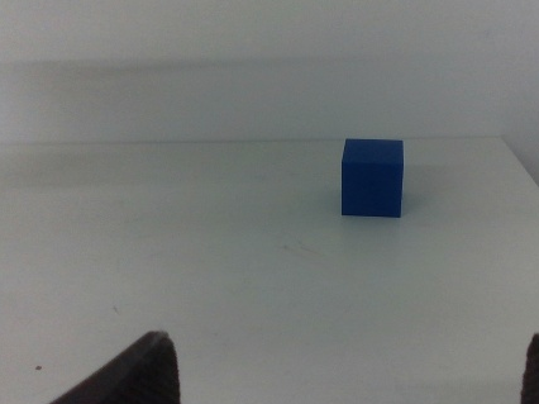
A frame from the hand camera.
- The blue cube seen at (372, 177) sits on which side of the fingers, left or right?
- right
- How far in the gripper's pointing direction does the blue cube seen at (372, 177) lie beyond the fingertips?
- 13.8 in
